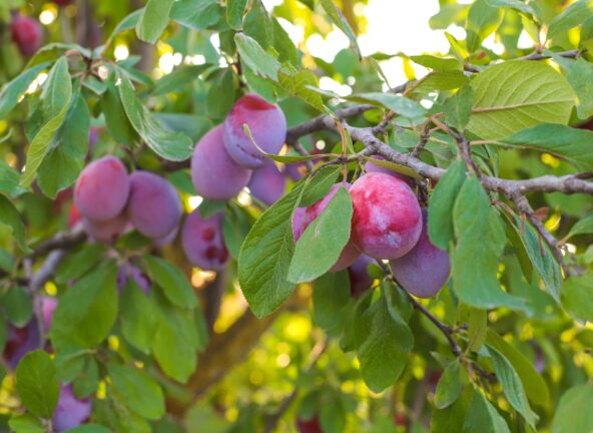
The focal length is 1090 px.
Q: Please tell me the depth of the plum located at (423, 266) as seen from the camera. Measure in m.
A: Approximately 0.587 m.
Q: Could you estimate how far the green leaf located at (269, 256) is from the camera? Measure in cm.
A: 59.1 cm or so.
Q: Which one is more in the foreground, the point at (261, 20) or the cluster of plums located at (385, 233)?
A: The cluster of plums located at (385, 233), by the look of it.
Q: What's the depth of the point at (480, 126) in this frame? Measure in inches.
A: It's roughly 23.6 in from the lens.
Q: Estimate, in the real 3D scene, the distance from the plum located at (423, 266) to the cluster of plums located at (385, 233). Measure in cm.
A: ~4.3 cm
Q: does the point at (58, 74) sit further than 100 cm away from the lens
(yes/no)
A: No.
